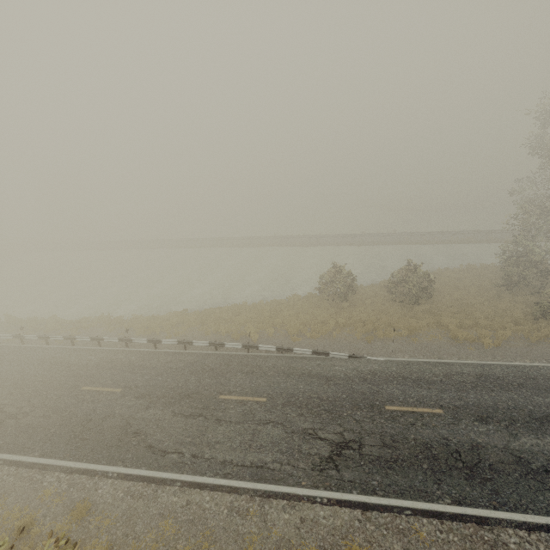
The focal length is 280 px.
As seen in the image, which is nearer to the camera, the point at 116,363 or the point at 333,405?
the point at 333,405

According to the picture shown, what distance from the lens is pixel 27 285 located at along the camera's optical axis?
111ft

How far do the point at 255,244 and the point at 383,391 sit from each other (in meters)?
34.7

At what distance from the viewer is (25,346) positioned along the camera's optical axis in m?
18.6

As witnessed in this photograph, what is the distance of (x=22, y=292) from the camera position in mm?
31578

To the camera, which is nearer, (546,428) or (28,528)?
(28,528)

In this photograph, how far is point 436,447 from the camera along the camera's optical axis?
32.5 feet

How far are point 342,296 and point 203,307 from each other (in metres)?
11.9

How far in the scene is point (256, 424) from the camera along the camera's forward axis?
1130 centimetres

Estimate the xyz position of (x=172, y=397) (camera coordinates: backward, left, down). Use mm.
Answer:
(-13062, 4878, 5817)

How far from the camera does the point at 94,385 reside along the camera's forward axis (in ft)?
46.7

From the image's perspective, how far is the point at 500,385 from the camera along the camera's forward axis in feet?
41.0

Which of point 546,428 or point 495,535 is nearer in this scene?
point 495,535

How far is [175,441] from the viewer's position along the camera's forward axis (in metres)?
10.9

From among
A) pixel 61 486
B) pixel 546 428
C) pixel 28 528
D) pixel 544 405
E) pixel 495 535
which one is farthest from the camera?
pixel 544 405

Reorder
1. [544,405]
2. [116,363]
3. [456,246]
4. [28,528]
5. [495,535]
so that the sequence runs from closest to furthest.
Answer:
[495,535], [28,528], [544,405], [116,363], [456,246]

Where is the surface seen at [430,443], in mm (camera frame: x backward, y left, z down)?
(-10070, -5680, 6152)

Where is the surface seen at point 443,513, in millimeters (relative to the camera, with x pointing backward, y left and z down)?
(-8102, -4975, 7026)

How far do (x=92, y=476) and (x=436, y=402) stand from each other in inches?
541

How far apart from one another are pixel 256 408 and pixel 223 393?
197 cm

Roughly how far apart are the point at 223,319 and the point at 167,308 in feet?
20.7
